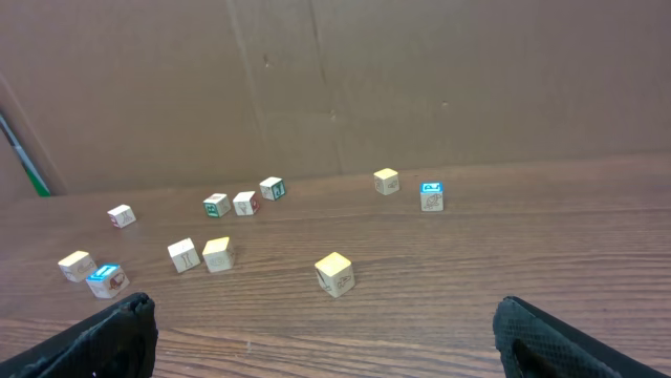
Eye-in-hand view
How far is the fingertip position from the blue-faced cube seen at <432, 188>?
397 millimetres.
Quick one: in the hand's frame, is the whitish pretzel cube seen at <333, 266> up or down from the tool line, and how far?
Down by 152 millimetres.
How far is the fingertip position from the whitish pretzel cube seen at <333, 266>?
267 millimetres.
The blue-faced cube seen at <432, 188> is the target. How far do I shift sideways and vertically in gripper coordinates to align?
Right by 134 millimetres, then down by 123 millimetres.
